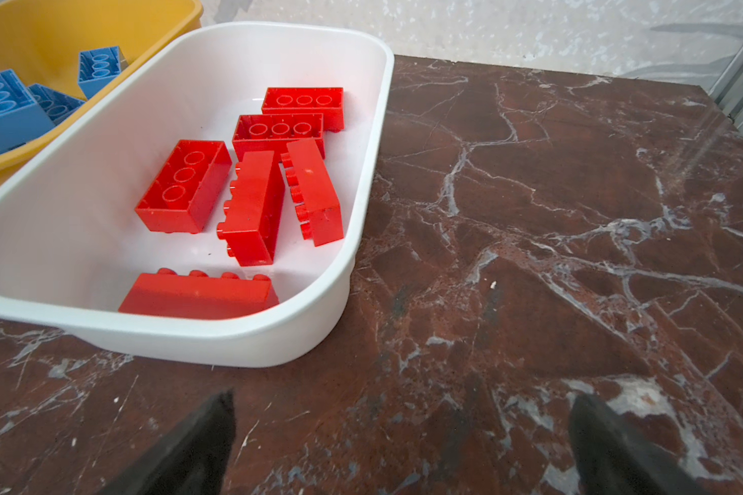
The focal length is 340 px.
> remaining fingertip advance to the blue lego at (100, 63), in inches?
10.7in.
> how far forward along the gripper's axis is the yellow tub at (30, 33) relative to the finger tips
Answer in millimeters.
277mm.
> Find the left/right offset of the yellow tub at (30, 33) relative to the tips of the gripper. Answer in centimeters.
Left: 31.7cm.
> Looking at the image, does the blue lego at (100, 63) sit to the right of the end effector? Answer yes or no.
No.
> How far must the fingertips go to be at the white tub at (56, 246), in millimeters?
183mm.
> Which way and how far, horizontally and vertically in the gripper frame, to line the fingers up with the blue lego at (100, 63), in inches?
Left: 10.3in, up: 2.5in.
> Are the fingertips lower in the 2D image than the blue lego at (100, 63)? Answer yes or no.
Yes.
